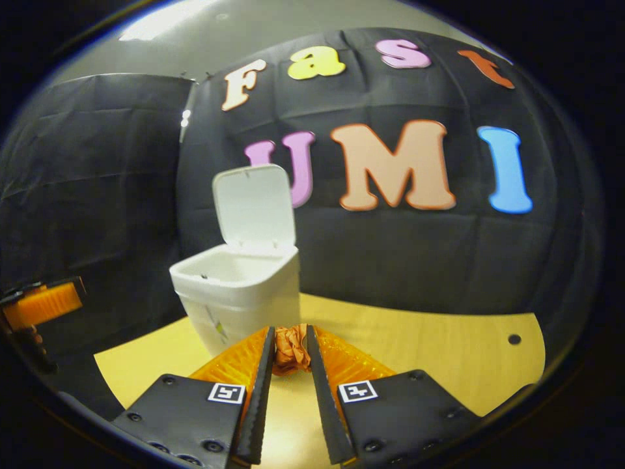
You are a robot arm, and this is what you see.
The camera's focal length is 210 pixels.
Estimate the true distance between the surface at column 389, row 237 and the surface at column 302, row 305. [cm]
approx. 37.3 cm
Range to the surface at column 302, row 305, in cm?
approx. 67.5 cm
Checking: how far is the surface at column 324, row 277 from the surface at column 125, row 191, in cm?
approx. 95.2 cm
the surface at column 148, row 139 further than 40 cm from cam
yep
